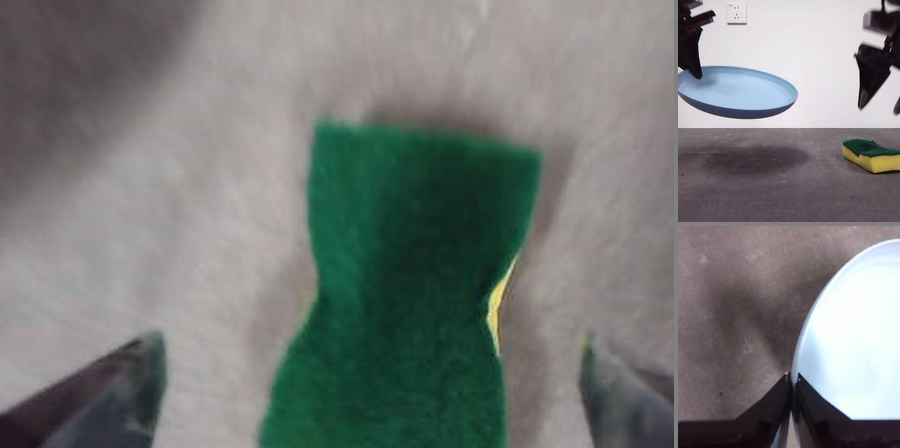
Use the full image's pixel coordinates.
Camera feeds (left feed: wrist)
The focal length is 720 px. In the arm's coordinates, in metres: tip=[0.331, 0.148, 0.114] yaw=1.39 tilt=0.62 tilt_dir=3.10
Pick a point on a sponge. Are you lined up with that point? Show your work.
Sponge: at (404, 311)
Going straight down, the gripper lands at: (393, 363)
Error right in the picture ≈ 0.003 m
Error up in the picture ≈ 0.014 m
Picture right, in the arm's axes = (cos(yaw), sin(yaw)) = (cos(1.39), sin(1.39)) = (0.180, 0.984)
Picture up, in the arm's axes = (-sin(yaw), cos(yaw)) = (-0.984, 0.180)
Move = error right × picture right + error up × picture up = 0.003 × (0.180, 0.984) + 0.014 × (-0.984, 0.180) = (-0.013, 0.005) m
New position = tip + move = (0.331, 0.148) + (-0.013, 0.005) = (0.318, 0.153) m
Distance to move = √((-0.013)² + 0.005²) = 0.014 m
Lined up (within 0.02 m)? 0.014 < 0.02, so yes
